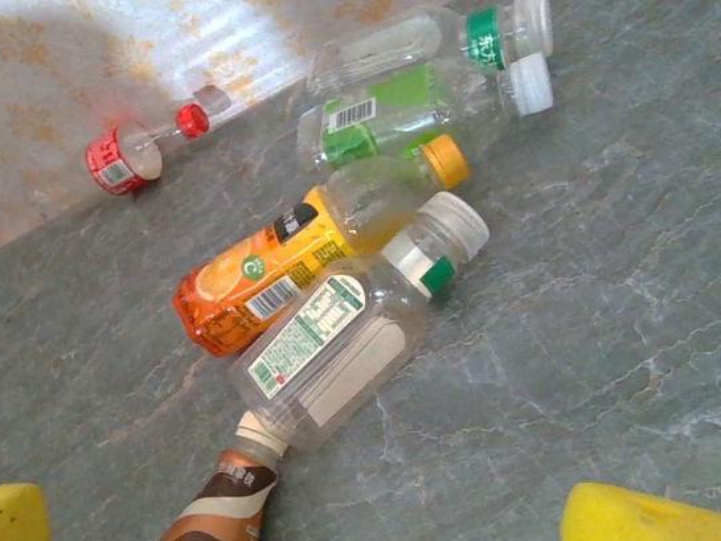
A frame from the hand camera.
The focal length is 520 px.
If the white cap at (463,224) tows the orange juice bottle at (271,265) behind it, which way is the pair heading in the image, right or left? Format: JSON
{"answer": "right"}
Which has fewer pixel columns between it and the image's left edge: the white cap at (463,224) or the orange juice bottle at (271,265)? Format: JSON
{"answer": "the orange juice bottle"}
